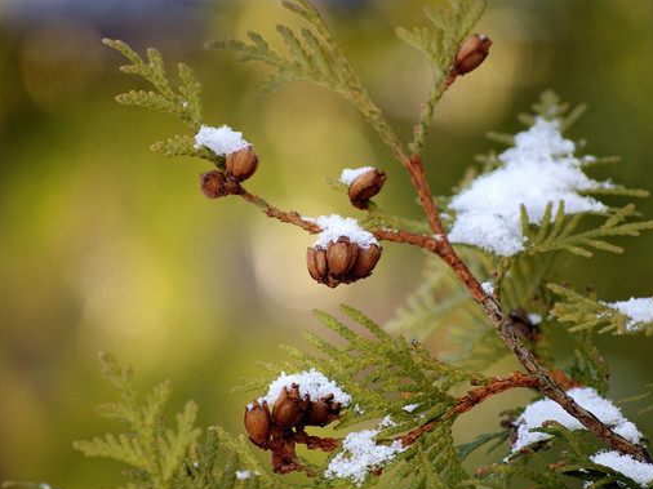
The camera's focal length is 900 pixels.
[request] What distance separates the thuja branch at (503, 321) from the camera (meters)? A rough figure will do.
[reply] 0.13m
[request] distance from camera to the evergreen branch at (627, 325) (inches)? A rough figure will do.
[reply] 5in
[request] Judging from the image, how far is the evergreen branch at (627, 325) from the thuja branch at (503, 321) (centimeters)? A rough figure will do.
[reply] 2cm
